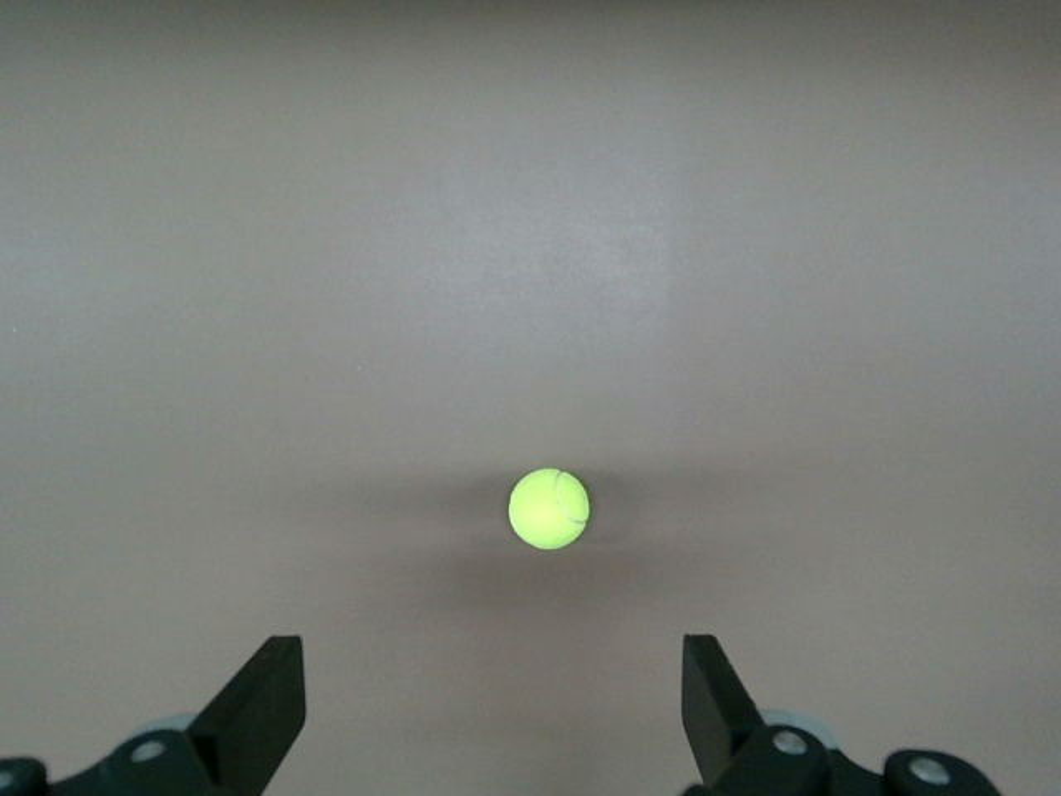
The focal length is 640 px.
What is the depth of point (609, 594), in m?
0.57
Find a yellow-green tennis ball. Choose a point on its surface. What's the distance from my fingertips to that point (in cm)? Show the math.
Where the fingertips would meet: at (495, 648), depth: about 16.4 cm
Yellow-green tennis ball: at (551, 501), depth: about 49.3 cm
Ahead = object depth - fingertip depth = 49.3 - 16.4 = 32.9 cm
Right of the fingertips: about 2.2 cm
Down from the fingertips: about 1.2 cm
Straight-line distance = sqrt(ahead^2 + right^2 + down^2) = sqrt(32.9^2 + 2.2^2 + 1.2^2) = 33.0 cm
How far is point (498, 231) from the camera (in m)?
0.54
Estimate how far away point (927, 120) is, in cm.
52.0
